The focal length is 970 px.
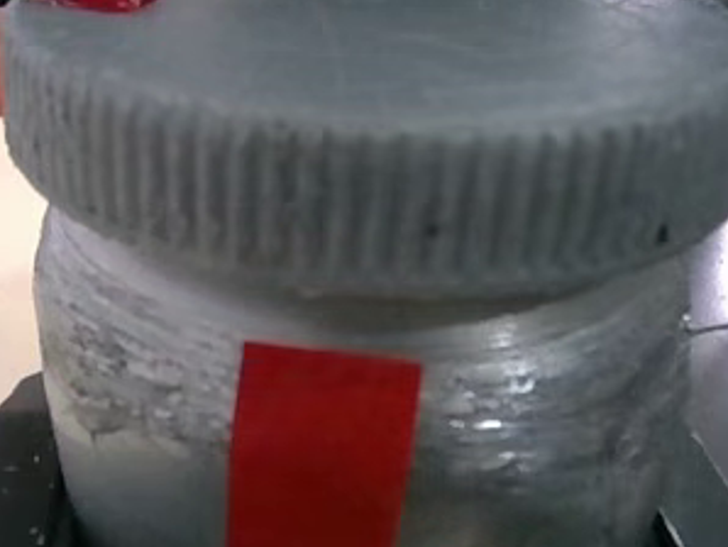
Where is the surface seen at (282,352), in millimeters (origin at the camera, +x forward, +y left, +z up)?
(54, 5, -5)

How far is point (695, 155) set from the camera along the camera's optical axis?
0.189 feet

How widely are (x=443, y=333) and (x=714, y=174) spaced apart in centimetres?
1.9

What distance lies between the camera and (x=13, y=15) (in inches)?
2.38

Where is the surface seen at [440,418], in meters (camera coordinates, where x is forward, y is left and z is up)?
(0.055, -0.004, -0.008)

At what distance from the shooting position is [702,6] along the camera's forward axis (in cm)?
7.2

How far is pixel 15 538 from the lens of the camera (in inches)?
2.39

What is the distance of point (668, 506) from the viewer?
0.069 meters

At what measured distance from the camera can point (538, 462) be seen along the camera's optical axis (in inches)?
2.27

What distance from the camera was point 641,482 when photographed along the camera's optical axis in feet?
0.209

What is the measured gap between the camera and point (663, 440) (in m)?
0.065

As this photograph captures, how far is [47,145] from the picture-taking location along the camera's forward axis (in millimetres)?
55

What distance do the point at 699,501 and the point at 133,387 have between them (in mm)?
41

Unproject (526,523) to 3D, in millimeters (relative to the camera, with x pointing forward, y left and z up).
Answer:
(58, -10, -15)
